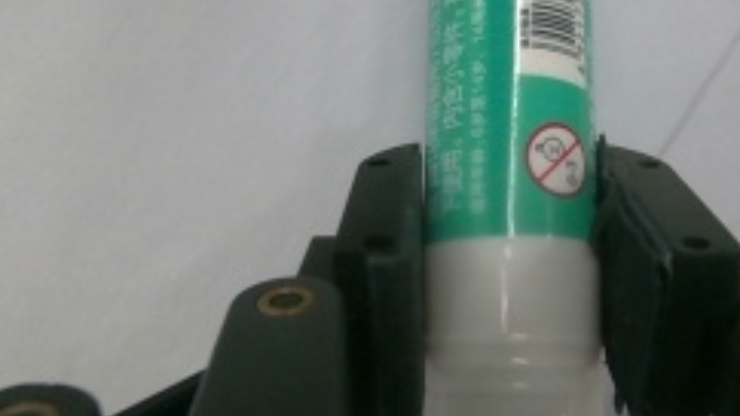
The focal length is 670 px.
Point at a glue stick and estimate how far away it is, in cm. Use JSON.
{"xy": [512, 338], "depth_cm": 8.4}
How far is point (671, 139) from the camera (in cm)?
12.2
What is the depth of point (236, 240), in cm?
11.5
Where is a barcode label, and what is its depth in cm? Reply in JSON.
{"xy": [555, 10], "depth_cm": 9.1}
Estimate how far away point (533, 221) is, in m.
0.086
